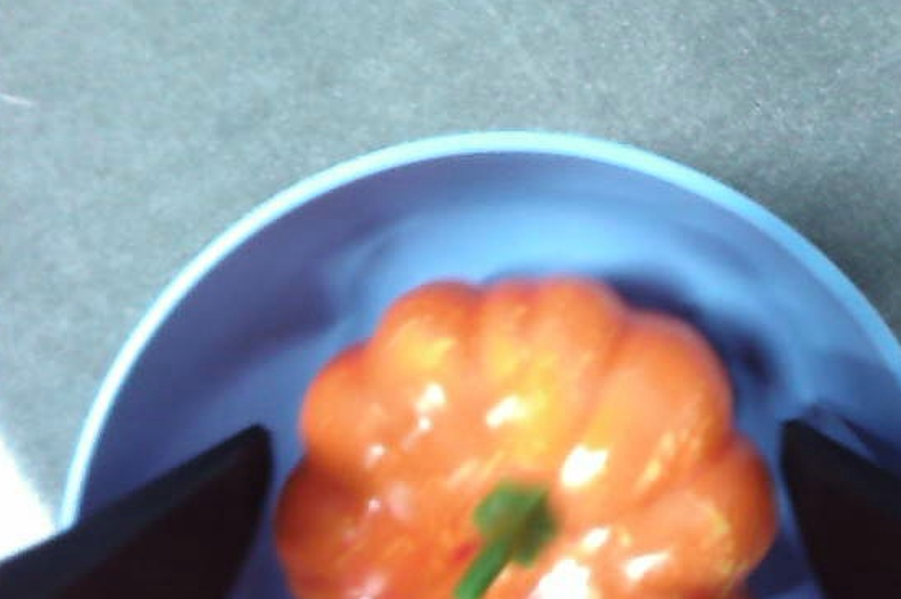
Prompt: Does the blue bowl @ (200, 321) lie closer than 3.4 in to the tips of the claw?
Response: yes

Prompt: Need depth of the pumpkin @ (523, 478) from the camera.
Response: roughly 4.2 in

